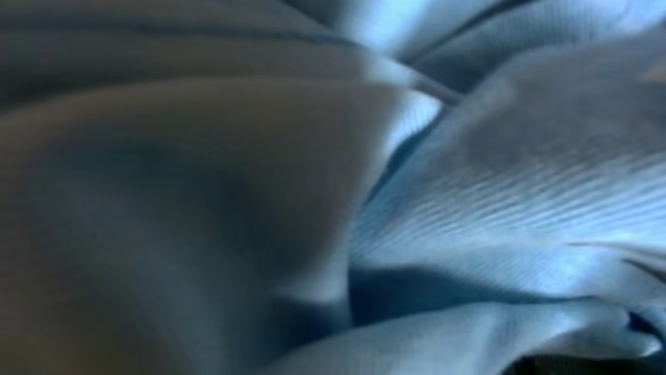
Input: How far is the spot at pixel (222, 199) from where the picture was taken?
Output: 70 mm
